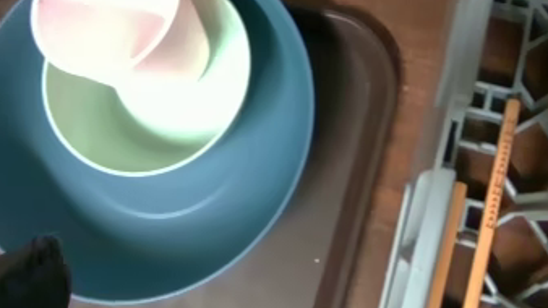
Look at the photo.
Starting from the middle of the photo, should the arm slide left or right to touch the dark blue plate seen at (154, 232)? left
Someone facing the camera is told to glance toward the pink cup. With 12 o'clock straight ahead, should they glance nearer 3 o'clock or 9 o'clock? 3 o'clock
